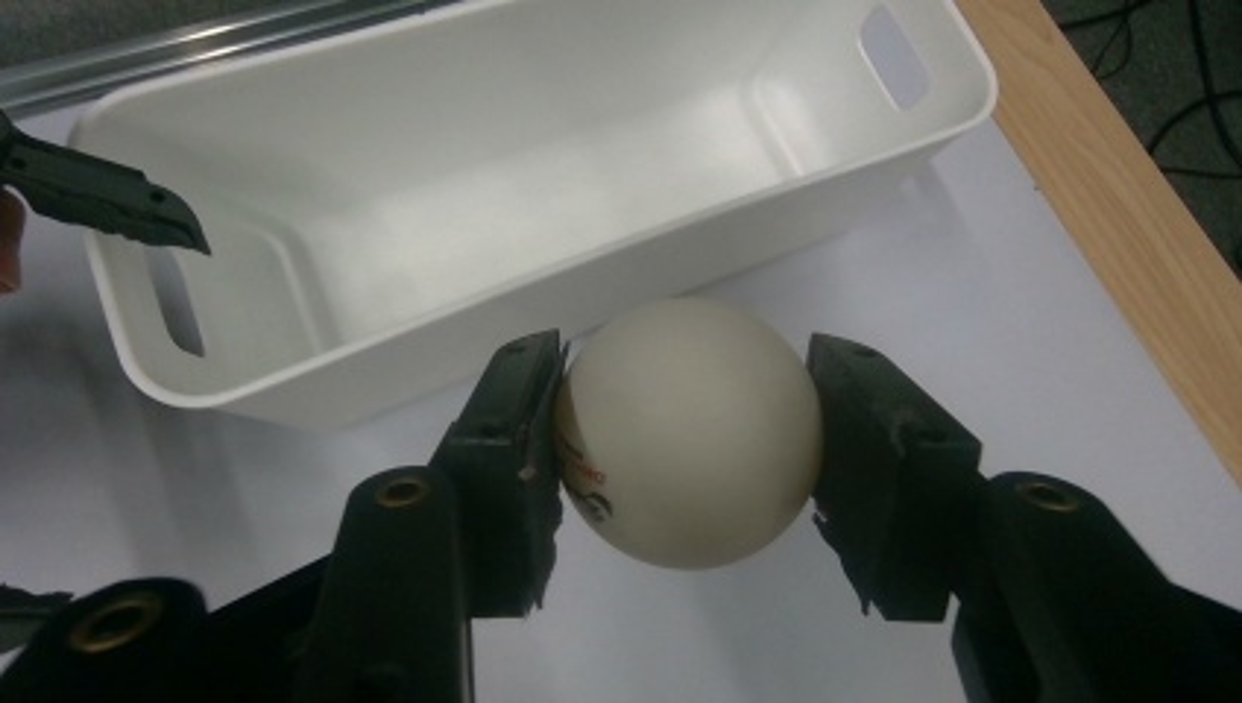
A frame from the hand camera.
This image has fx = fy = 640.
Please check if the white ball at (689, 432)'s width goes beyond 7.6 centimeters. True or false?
False
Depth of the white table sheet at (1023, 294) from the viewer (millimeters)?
305 millimeters
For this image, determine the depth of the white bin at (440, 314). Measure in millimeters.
174 millimeters
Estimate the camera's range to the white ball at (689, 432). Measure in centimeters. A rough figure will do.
8 centimeters
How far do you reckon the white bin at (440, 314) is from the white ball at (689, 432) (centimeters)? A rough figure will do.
11 centimeters
